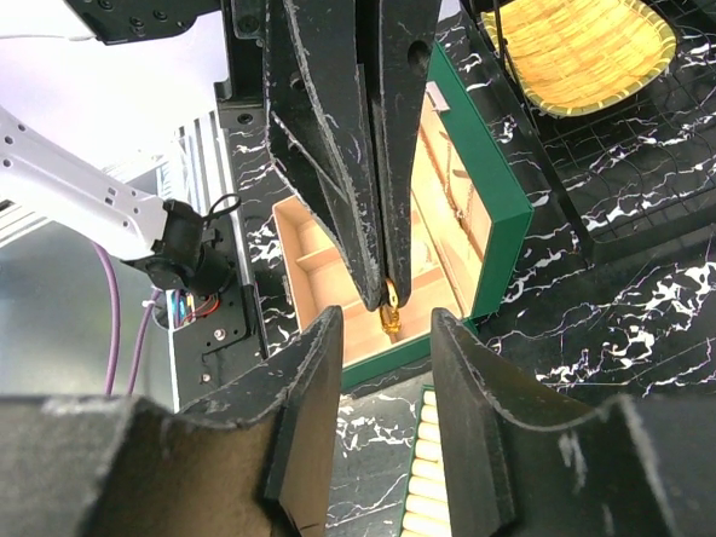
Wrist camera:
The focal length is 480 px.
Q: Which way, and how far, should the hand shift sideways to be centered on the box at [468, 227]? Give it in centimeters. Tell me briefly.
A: About 7.2 cm to the right, I think.
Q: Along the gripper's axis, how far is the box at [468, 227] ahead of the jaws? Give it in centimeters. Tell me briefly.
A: Approx. 21.2 cm.
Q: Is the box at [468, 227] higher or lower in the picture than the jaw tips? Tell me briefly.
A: The box at [468, 227] is higher in the picture.
